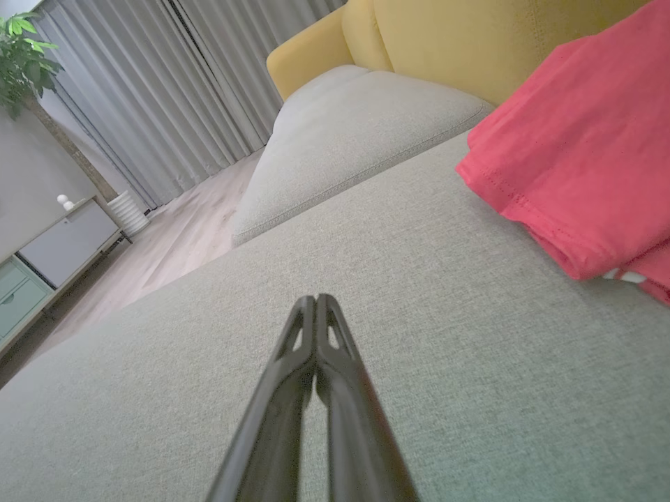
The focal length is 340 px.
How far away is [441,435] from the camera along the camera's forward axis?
15.3 centimetres

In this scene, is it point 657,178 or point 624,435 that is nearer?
point 624,435

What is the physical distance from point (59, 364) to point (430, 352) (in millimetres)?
490

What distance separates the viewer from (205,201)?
2811 mm

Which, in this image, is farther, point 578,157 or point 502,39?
point 502,39

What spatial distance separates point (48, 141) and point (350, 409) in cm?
393.4

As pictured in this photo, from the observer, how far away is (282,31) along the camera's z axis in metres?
3.21

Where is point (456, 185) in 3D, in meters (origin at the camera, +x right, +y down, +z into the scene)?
(0.106, -0.057, 0.314)

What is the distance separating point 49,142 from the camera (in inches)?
114.33

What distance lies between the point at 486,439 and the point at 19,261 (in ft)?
8.67

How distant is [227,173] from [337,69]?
1572mm

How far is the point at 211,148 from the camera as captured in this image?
3643 mm

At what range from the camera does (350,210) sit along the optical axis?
0.38 m

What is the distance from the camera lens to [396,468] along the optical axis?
0.174 ft

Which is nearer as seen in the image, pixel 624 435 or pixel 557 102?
pixel 624 435

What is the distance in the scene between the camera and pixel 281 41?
323.7 cm

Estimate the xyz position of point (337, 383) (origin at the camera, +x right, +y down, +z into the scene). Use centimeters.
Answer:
(0.1, 2.8, 7.1)
